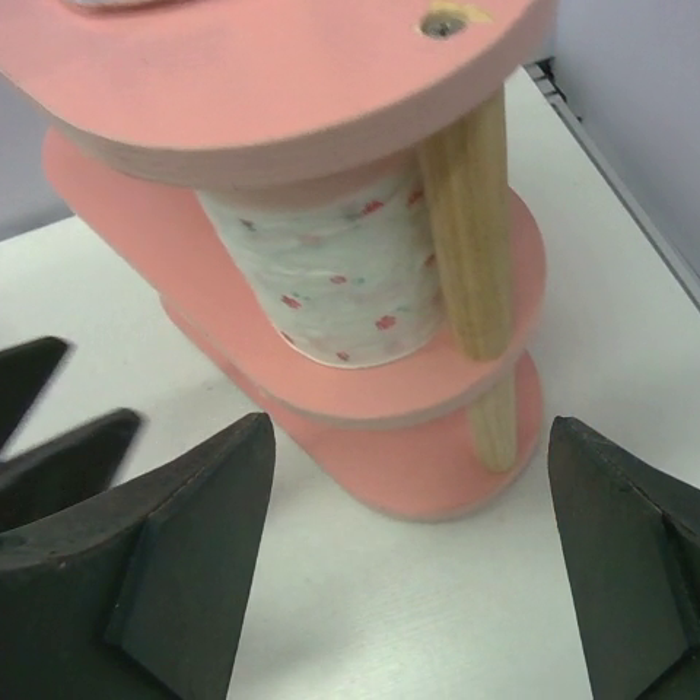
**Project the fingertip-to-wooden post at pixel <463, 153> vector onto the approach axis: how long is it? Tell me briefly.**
8.7 cm along the approach axis.

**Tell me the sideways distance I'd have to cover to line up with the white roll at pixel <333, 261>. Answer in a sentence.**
That's 3.0 cm to the left.

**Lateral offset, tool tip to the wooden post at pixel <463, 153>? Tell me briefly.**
1.6 cm to the right, more or less.

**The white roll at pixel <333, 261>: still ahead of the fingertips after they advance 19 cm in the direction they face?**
No.

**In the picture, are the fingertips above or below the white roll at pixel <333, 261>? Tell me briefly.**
The fingertips appear below the white roll at pixel <333, 261> in the picture.

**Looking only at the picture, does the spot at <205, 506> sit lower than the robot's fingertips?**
Yes.

